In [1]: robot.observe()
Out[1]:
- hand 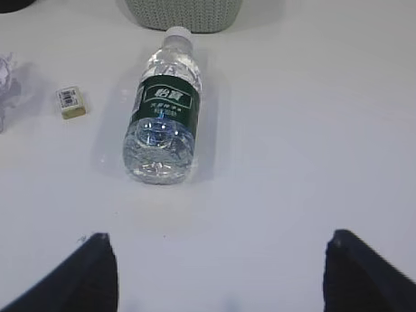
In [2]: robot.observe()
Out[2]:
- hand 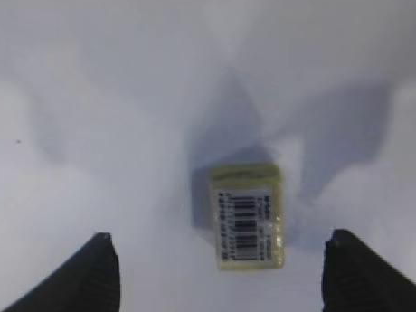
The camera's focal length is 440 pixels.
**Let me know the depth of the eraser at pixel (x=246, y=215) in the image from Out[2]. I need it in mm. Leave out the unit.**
136

